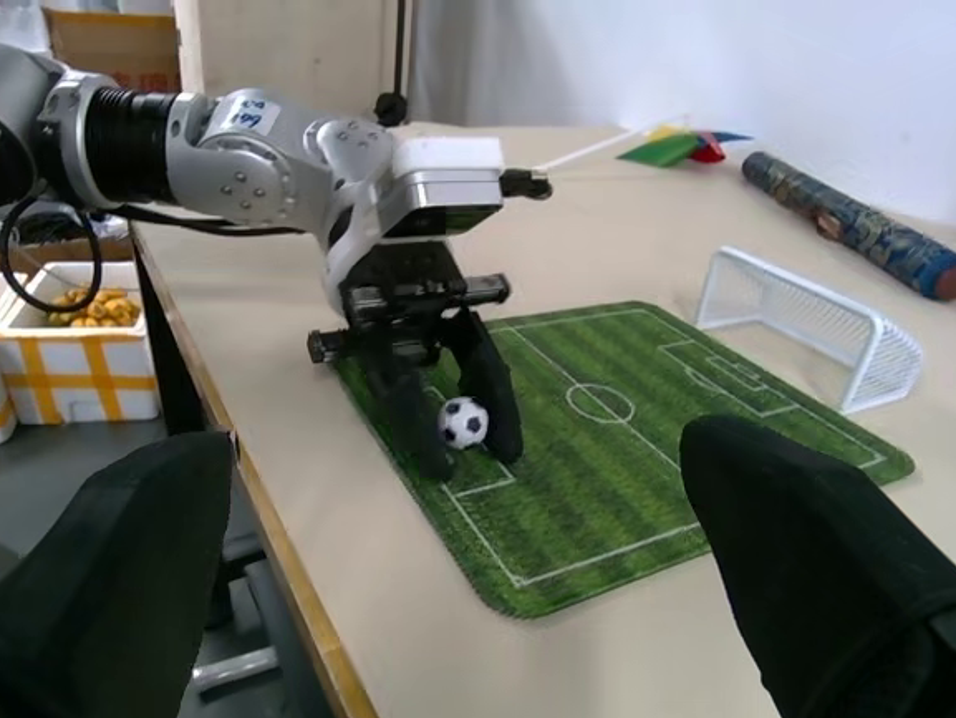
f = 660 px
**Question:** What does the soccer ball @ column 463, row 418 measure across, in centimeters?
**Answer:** 2.2 centimeters

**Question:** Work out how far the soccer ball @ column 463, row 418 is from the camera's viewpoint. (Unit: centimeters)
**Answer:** 28.2 centimeters

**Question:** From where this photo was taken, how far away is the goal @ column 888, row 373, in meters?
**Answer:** 0.353 meters

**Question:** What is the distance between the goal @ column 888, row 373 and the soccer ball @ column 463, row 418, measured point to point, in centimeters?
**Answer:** 24.6 centimeters

